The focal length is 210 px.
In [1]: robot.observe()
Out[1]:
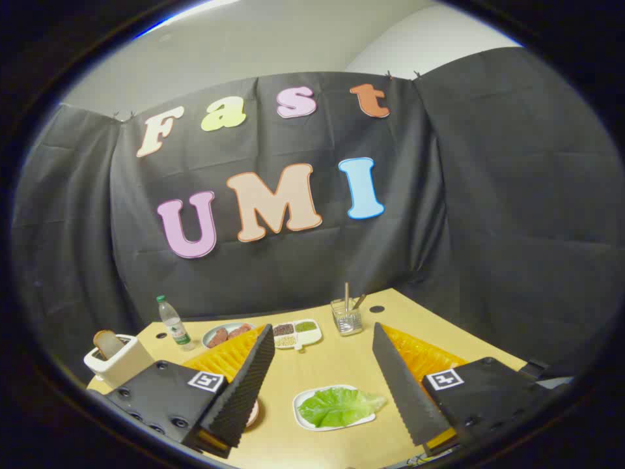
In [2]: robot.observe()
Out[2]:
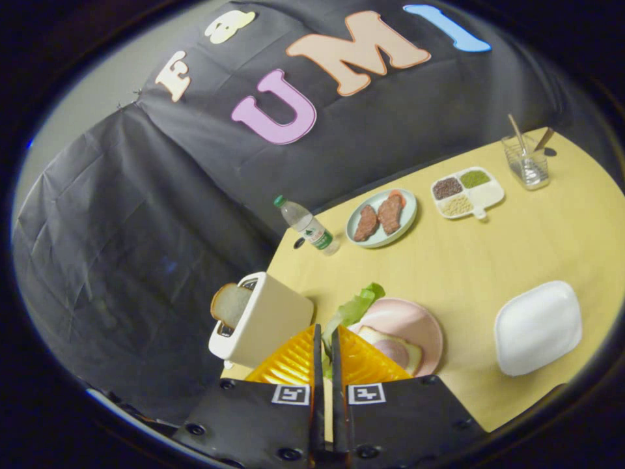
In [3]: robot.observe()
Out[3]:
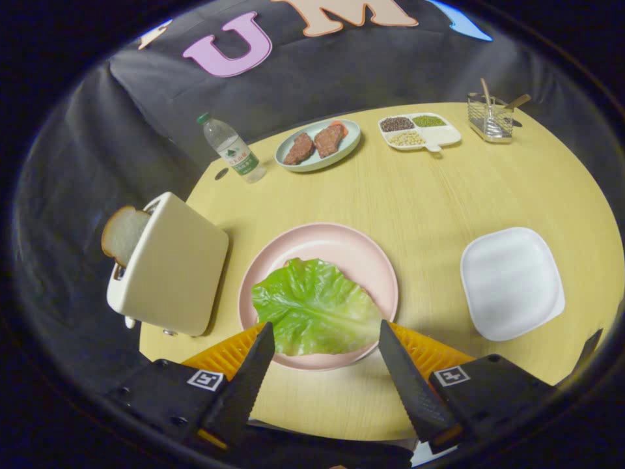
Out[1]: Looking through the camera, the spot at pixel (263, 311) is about 88.8 cm away.
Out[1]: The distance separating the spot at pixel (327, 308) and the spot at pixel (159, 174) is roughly 103.7 cm.
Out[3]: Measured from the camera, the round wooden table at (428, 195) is 28.9 cm away.
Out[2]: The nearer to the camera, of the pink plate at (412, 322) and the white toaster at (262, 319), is the pink plate.
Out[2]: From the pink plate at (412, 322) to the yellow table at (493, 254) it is 19.8 cm.
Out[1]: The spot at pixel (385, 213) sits 92.3 cm from the camera.
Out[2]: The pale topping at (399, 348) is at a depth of 25.3 cm.
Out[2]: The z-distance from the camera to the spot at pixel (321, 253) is 64.1 cm.
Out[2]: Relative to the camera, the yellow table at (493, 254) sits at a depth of 26.8 cm.
